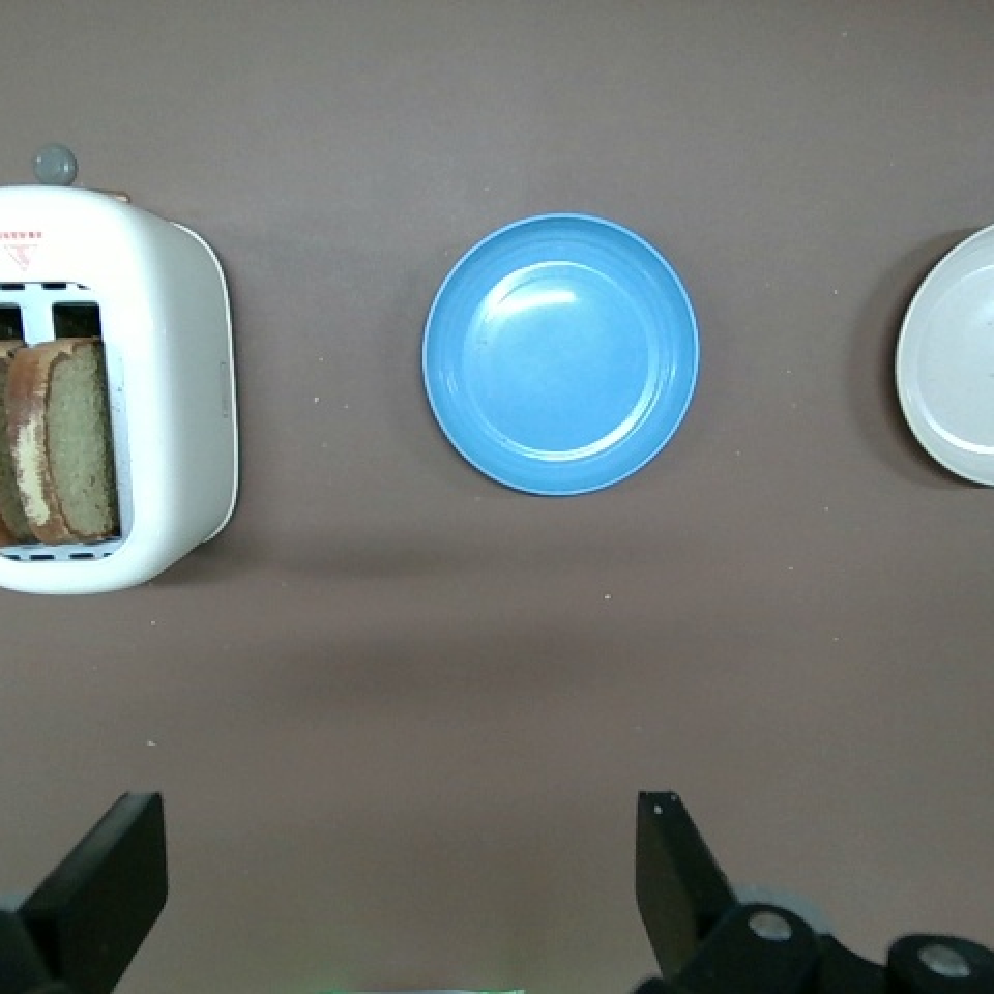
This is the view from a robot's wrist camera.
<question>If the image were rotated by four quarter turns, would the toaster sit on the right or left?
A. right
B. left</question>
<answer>B</answer>
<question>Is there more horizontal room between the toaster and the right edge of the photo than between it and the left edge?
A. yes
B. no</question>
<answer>A</answer>
